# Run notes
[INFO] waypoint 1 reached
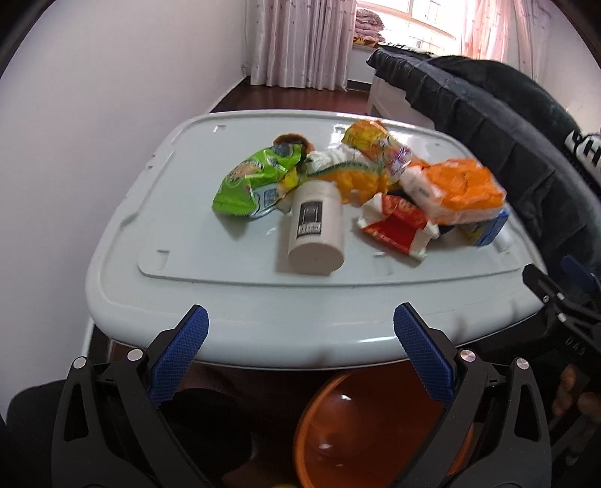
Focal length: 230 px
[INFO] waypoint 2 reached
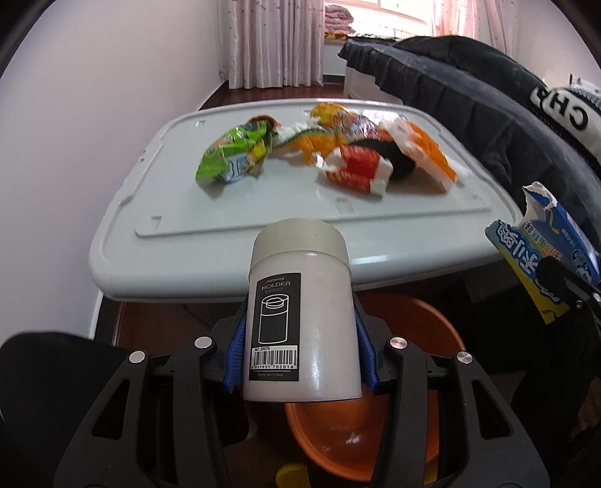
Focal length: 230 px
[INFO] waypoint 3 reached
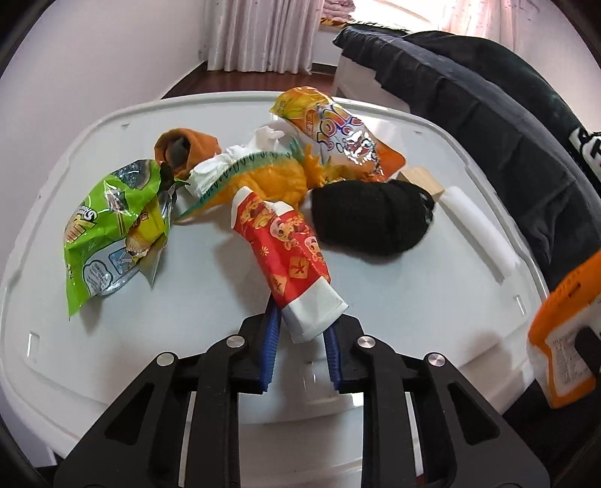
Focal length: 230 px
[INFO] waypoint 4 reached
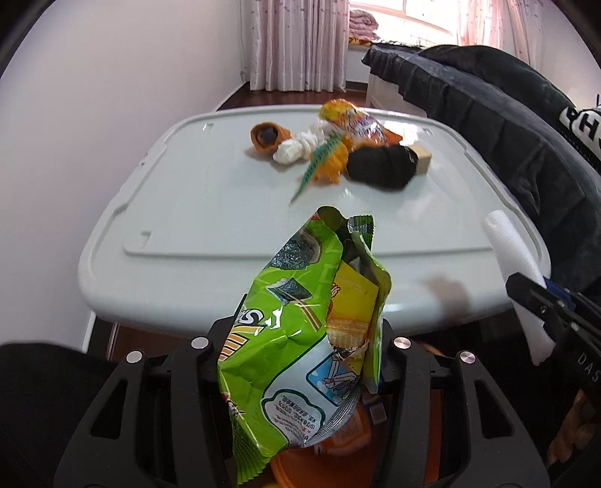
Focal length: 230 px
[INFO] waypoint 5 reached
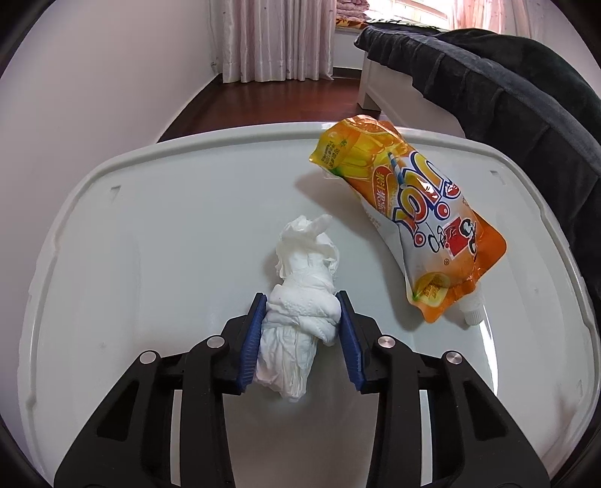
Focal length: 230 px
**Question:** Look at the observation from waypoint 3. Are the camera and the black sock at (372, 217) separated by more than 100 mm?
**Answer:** yes

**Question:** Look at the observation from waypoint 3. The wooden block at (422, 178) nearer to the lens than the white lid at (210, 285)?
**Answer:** no

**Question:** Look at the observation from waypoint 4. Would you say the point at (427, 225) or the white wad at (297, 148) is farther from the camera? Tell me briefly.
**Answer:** The white wad at (297, 148) is the farther one.

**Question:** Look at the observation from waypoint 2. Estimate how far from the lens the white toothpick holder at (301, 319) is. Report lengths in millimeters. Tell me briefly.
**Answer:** Estimated at 76 mm.

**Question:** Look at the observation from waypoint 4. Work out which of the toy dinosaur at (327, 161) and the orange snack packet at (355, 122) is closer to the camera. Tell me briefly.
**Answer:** The toy dinosaur is closer to the camera.

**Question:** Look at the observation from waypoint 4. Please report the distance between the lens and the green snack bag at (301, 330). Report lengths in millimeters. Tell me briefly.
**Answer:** 74 mm.

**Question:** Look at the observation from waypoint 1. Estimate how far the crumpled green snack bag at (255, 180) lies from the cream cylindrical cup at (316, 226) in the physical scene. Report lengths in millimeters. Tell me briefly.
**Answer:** approx 83 mm

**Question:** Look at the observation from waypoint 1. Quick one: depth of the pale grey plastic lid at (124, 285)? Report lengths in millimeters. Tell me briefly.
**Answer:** Estimated at 180 mm.

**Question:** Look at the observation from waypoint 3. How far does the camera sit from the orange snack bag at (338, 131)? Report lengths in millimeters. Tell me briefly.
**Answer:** Around 190 mm.

